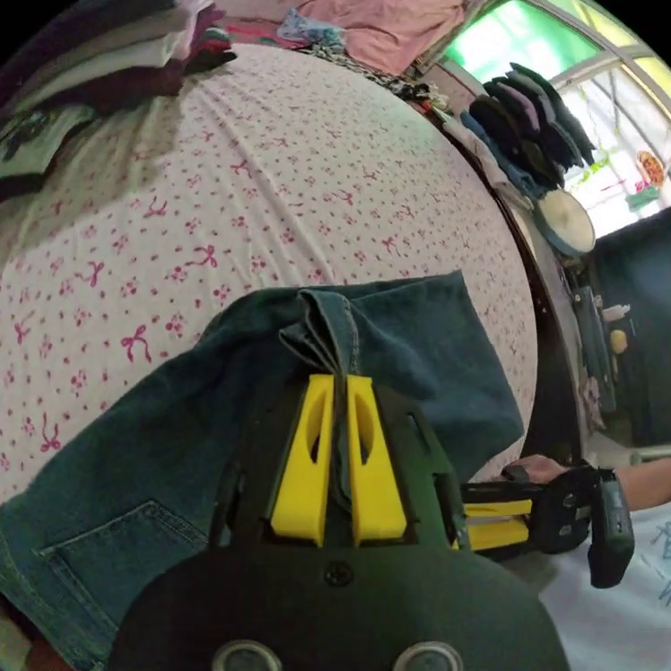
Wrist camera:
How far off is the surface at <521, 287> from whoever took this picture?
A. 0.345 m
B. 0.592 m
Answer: B.
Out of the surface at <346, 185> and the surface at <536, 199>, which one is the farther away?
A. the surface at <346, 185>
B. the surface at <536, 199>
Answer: B.
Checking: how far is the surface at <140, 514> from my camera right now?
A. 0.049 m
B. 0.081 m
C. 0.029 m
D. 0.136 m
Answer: D.
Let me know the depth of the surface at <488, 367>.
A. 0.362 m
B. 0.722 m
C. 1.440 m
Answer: A.
